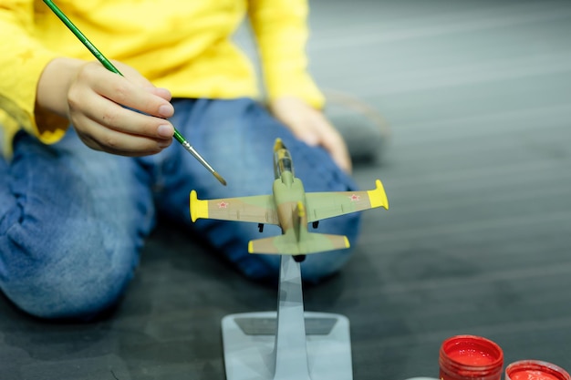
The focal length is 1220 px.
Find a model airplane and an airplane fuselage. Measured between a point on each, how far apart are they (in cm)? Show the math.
Model airplane: pixel (290, 210), depth ~ 84.2 cm
Airplane fuselage: pixel (288, 192), depth ~ 85.7 cm
Offset across the image ~ 1.2 cm
Depth offset = 85.7 - 84.2 = 1.5 cm
Straight-line distance = sqrt(offset across the image**2 + depth offset**2) = sqrt(1.2**2 + 1.5**2) = 1.9 cm
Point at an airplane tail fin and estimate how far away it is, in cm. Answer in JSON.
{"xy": [298, 245], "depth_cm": 81.7}
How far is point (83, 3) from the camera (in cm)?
104.2
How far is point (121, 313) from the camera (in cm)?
107.5
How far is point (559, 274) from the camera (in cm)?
112.5
